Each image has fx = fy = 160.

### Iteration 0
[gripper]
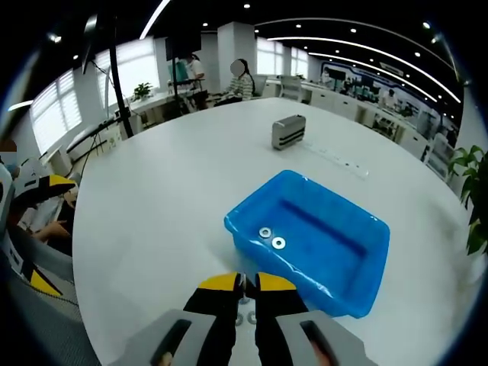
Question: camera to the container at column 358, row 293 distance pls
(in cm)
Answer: 10.9

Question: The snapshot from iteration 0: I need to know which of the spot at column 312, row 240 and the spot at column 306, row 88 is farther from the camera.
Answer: spot at column 306, row 88


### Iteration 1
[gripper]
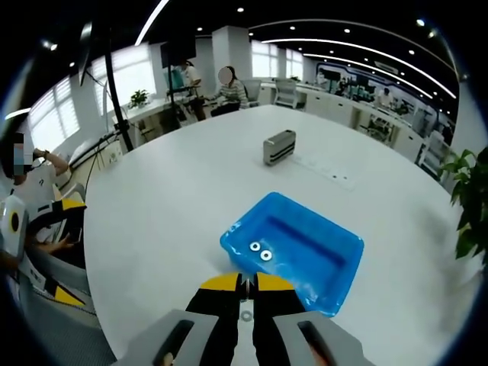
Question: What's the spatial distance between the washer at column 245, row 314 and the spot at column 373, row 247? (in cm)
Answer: 24.3

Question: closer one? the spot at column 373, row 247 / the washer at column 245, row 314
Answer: washer at column 245, row 314

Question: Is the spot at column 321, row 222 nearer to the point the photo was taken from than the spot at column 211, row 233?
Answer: Yes

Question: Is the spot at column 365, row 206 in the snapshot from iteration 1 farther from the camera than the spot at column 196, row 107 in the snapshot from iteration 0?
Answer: No


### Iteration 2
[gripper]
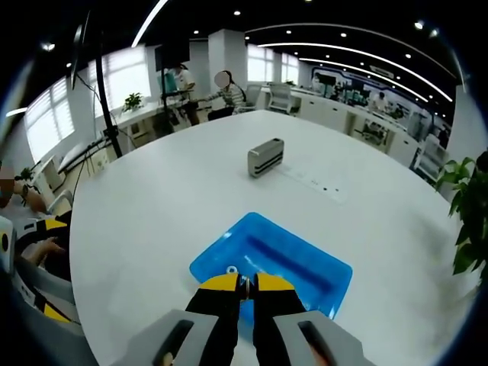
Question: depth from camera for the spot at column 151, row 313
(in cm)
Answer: 14.9

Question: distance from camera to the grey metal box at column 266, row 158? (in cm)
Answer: 36.2

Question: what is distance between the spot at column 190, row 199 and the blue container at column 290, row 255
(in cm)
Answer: 22.5

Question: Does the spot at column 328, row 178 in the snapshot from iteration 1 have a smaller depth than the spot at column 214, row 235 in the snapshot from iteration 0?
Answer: No

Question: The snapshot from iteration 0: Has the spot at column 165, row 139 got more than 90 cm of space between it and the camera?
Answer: No

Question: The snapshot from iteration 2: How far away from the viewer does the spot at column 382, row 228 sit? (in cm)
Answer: 25.3

